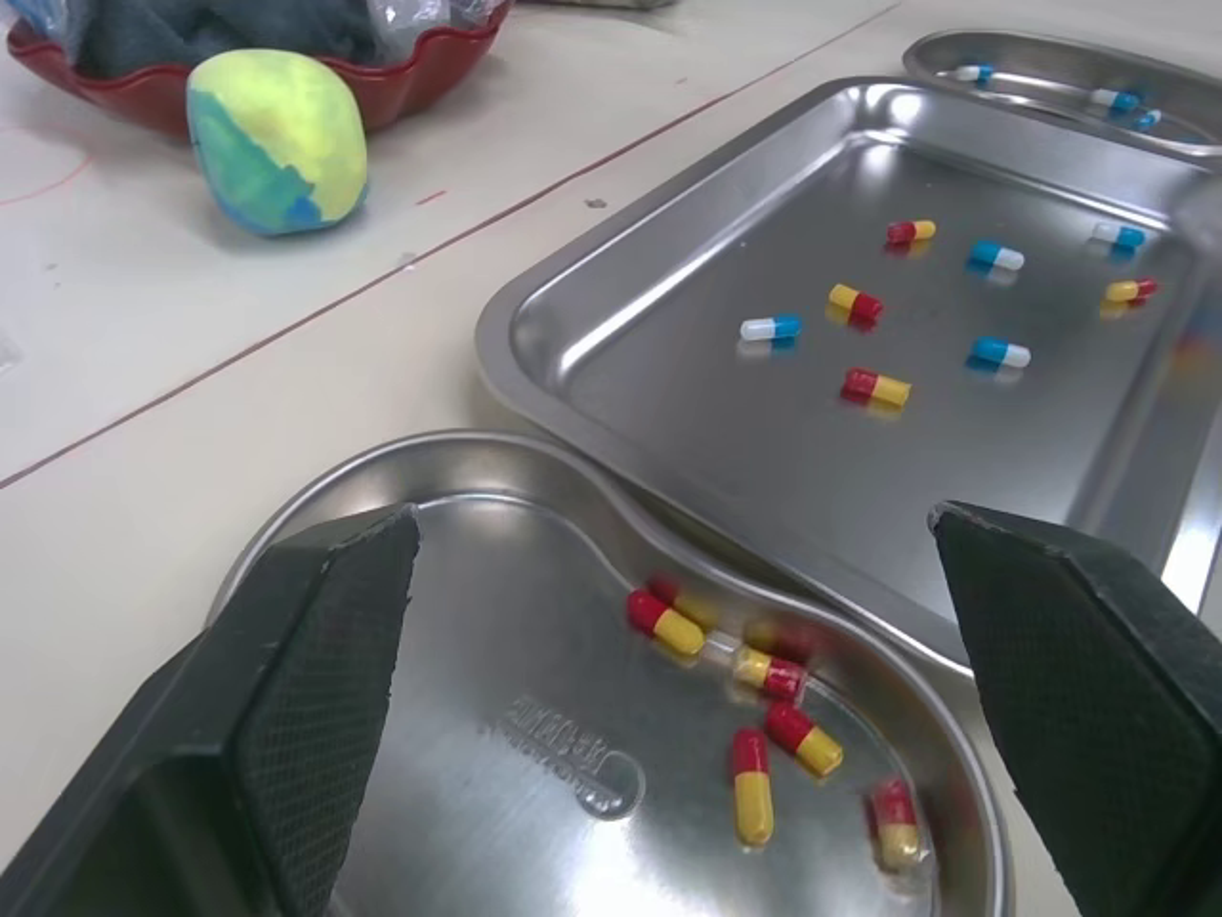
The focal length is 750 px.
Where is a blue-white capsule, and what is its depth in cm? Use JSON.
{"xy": [999, 352], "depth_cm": 26.5}
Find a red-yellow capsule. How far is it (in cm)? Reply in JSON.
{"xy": [749, 753], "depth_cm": 16.4}
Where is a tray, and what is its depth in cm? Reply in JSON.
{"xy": [608, 342], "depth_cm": 27.0}
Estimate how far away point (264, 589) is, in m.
0.071
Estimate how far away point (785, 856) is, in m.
0.153
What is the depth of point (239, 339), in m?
0.264
